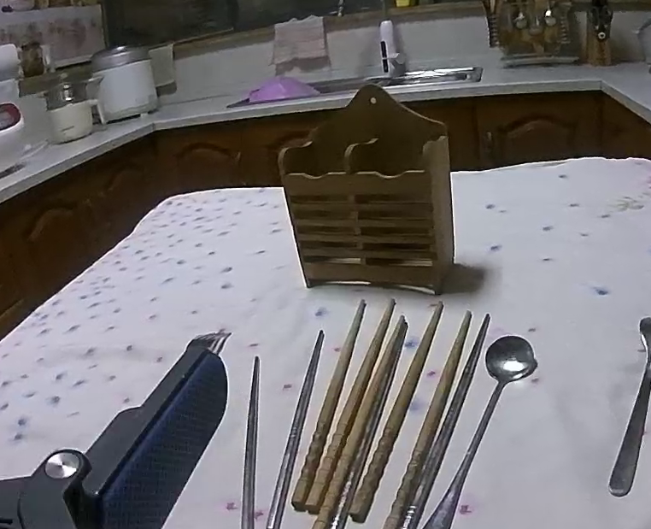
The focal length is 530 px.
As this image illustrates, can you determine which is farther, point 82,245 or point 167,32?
point 167,32

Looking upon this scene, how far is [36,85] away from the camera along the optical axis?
69.04 inches

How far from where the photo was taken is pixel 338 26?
1886 mm

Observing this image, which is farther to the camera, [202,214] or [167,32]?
[167,32]

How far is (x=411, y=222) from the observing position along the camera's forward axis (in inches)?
17.89

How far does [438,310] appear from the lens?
0.445 m

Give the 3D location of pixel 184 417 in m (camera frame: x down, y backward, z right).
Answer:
(0.030, -0.098, -0.029)

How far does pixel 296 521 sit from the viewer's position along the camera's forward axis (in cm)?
27.1

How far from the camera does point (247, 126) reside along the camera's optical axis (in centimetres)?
158.2

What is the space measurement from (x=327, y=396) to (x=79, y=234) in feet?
4.106

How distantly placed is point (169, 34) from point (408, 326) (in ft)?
7.560

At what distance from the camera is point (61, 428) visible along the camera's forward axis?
0.369m

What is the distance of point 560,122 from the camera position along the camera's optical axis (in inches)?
51.34

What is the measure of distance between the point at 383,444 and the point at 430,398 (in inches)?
2.11

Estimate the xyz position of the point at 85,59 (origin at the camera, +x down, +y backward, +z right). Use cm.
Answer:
(-90.7, -219.3, -119.6)

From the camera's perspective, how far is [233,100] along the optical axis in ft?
6.012

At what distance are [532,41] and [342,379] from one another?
1584 millimetres

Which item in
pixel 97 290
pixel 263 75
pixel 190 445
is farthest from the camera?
pixel 263 75

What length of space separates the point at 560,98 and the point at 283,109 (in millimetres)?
800

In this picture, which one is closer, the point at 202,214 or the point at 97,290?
the point at 97,290

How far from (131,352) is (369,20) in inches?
68.03

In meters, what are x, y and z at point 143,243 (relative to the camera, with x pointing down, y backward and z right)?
(-0.024, -0.726, -0.262)

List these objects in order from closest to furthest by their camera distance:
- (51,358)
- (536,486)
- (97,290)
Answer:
(536,486) → (51,358) → (97,290)
